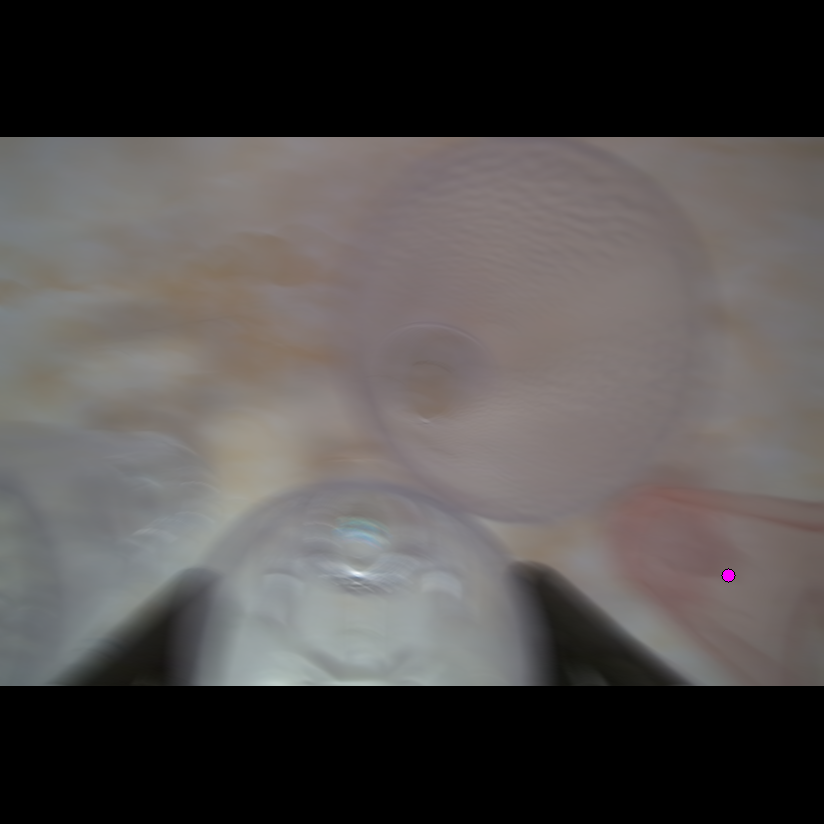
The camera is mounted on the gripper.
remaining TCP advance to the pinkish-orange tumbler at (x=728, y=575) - 0.8 cm
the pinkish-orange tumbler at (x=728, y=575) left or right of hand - Right
